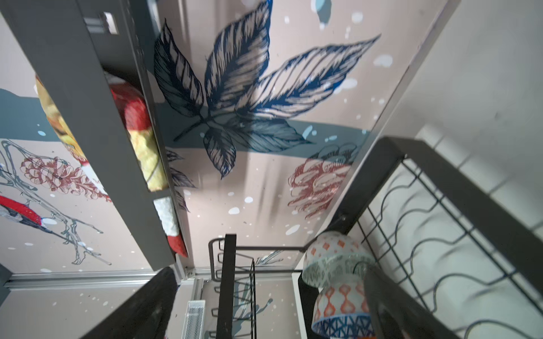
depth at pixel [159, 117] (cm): 34.2
